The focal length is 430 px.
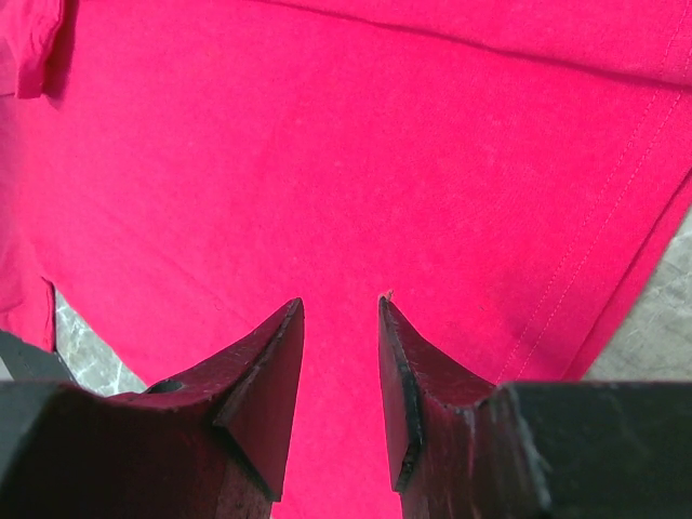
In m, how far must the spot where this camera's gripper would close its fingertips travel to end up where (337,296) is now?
0.084

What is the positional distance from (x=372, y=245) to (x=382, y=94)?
73 millimetres

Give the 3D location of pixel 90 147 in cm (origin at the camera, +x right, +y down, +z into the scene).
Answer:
(-21.8, -9.1, 34.9)

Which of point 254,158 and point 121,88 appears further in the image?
point 121,88

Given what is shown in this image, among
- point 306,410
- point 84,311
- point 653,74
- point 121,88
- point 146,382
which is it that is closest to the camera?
point 653,74

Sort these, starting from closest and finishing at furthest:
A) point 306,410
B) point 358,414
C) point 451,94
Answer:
point 451,94 < point 358,414 < point 306,410

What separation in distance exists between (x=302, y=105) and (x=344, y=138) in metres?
0.033

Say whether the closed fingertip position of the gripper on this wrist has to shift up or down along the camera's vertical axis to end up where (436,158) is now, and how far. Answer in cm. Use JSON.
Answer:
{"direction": "up", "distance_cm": 6.3}

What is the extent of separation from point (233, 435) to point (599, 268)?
150 mm

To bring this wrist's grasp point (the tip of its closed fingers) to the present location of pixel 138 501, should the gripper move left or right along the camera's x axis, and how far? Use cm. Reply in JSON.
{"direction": "left", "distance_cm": 1.9}

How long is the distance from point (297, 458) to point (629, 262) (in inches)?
8.68

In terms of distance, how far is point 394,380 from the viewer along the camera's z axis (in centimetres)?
9.5

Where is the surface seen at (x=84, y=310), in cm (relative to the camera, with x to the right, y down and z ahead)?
(-25.3, 5.1, 39.6)

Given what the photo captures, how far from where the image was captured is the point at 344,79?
0.690 feet

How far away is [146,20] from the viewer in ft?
0.931

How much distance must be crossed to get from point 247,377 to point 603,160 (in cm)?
14.8

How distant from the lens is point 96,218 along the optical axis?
35.9cm

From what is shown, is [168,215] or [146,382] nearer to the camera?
[168,215]

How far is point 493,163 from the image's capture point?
0.584 feet

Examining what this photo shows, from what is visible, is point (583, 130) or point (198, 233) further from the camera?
point (198, 233)

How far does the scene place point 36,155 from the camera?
405mm

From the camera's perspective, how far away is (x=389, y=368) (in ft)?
0.354

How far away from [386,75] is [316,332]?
5.59 inches

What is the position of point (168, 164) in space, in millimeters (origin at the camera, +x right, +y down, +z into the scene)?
(-130, -64, 295)

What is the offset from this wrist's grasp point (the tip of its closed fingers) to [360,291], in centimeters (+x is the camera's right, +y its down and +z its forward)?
(0.9, 0.0, 7.6)

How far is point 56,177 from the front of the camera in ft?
1.272

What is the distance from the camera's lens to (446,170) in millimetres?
190
